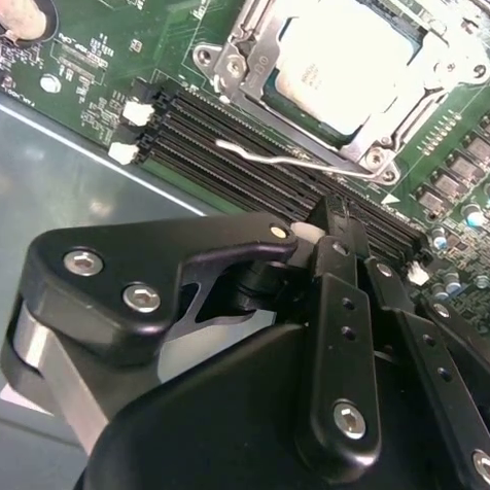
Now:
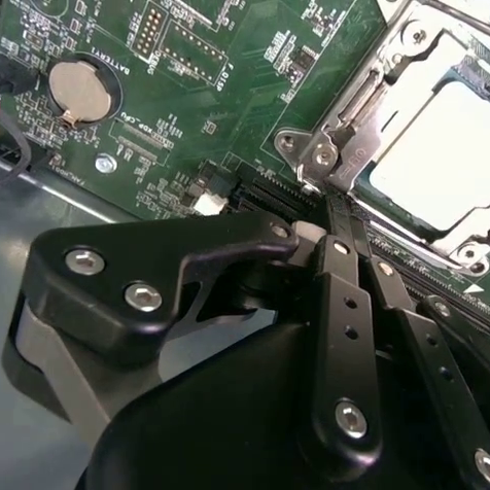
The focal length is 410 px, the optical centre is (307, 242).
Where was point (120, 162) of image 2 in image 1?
[63, 82]
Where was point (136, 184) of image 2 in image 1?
[79, 104]
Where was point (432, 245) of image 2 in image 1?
[341, 151]
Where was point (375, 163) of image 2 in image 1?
[278, 70]
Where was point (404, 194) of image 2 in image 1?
[307, 99]
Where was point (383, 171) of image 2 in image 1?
[287, 78]
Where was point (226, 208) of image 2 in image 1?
[153, 117]
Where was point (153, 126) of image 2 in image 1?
[88, 45]
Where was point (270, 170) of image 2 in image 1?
[193, 85]
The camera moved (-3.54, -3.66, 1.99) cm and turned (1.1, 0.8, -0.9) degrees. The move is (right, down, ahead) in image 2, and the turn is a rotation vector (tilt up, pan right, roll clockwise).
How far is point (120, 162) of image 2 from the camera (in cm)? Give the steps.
In image 1: (63, 82)
Lens distortion: small
With the camera's turn undone = (63, 82) rotated by (-1.1, -0.8, 0.9) degrees = (60, 86)
Shift in y = 86 − 162 = -76 px
Pixels from centre = 86 − 242 = -156 px
Depth = (focal length × move down − pixels from centre × move ahead) / shift = (410 × (-3.66) − (-156) × 1.99) / (-76) = (-1500.6 − (-310.44)) / (-76) = -1190.16 / (-76) = 15.7 cm
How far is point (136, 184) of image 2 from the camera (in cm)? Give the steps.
In image 1: (79, 104)
Lens distortion: small
With the camera's turn undone = (79, 104) rotated by (-1.1, -0.8, 0.9) degrees = (75, 108)
Shift in y = 108 − 184 = -76 px
Pixels from centre = 108 − 242 = -134 px
Depth = (focal length × move down − pixels from centre × move ahead) / shift = (410 × (-3.66) − (-134) × 1.99) / (-76) = (-1500.6 − (-266.66)) / (-76) = -1233.94 / (-76) = 16.2 cm
